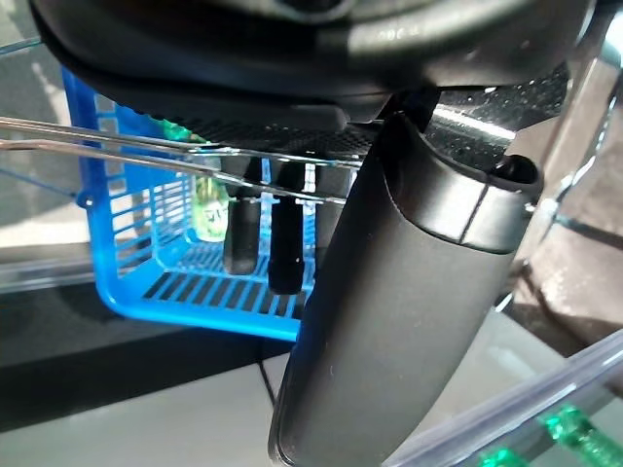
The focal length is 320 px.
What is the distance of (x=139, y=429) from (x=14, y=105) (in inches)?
21.75

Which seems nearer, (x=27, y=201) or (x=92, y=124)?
(x=92, y=124)

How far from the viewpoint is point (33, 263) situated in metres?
0.501

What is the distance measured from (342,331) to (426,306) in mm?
20

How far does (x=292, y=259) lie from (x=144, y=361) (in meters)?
0.597

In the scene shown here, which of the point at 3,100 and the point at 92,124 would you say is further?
the point at 3,100

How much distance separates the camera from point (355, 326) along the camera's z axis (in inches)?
2.81

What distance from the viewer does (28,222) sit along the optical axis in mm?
522

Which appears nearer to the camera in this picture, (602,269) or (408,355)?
(408,355)

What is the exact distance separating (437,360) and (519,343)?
1.015 metres

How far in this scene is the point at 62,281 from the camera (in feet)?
1.629

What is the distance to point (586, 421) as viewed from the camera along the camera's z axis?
0.469 metres

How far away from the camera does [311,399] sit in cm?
8.3

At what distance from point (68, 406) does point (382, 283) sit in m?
0.756

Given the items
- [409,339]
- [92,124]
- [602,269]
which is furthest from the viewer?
[602,269]

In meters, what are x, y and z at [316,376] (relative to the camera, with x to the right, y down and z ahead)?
(-0.001, 0.037, 0.080)

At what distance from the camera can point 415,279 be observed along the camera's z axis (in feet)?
0.213

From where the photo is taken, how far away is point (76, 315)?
52.6cm

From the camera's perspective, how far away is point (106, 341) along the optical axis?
56.8cm

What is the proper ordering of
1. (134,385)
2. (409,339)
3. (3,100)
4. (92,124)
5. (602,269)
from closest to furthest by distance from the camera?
(409,339), (92,124), (3,100), (134,385), (602,269)

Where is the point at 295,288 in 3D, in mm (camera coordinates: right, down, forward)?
(-13, 32, 172)

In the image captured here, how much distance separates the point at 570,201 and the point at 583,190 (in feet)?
0.147

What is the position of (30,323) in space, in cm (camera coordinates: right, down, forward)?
(-45.9, 14.8, 50.0)
